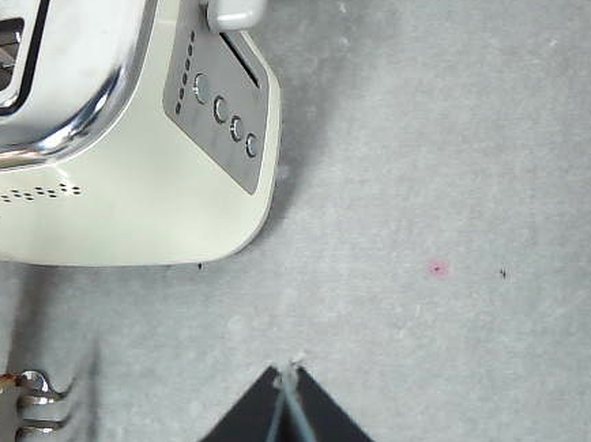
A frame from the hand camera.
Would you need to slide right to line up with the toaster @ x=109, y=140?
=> no
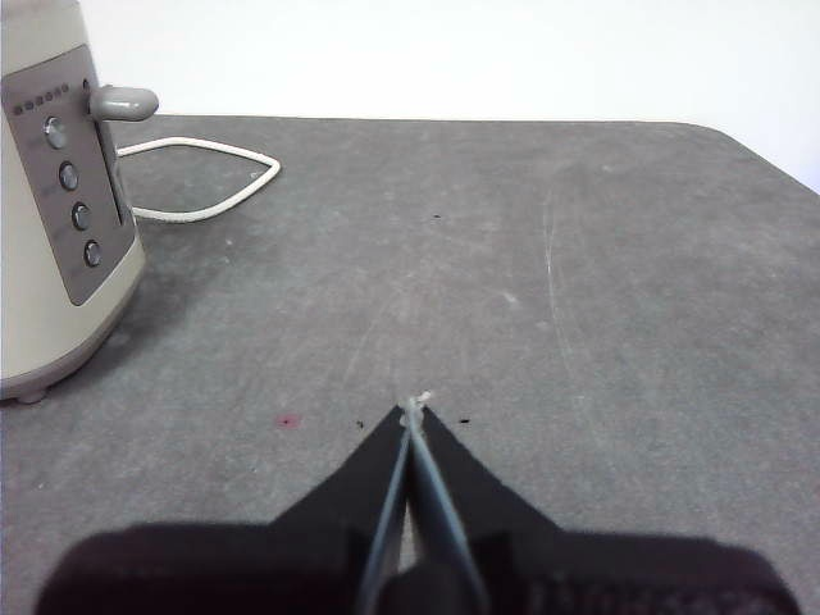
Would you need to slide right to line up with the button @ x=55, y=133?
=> no
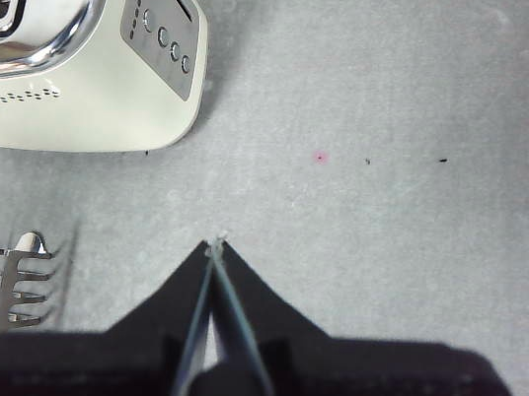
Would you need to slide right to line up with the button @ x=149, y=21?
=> no
